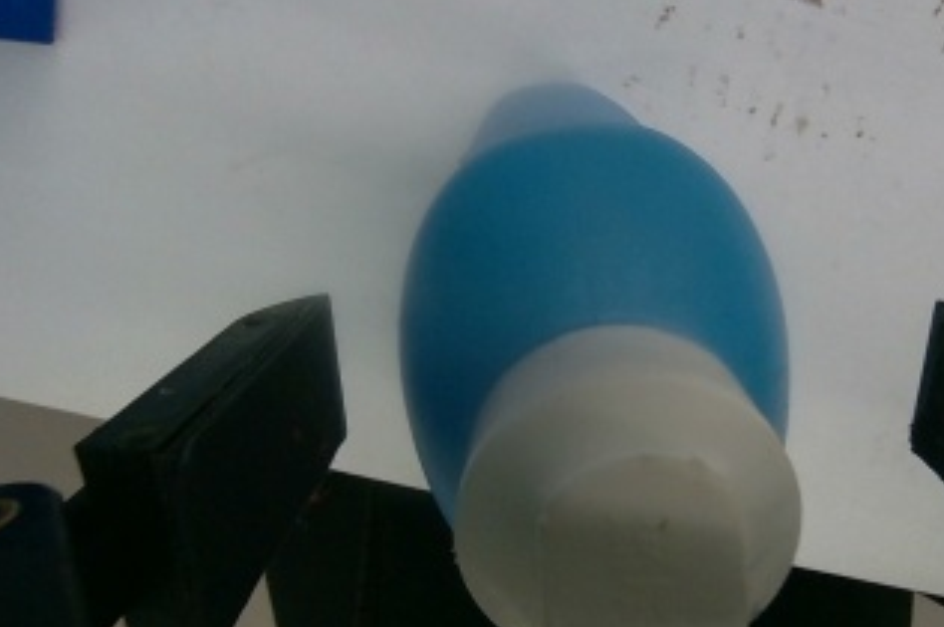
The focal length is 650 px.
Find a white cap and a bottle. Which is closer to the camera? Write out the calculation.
White cap: pixel (628, 497), depth: about 4.9 cm
Bottle: pixel (595, 329), depth: about 7.0 cm
Compare the depths: 4.9 < 7.0
Closer: white cap
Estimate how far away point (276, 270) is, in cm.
24.3
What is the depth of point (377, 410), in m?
0.263
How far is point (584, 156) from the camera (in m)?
0.082
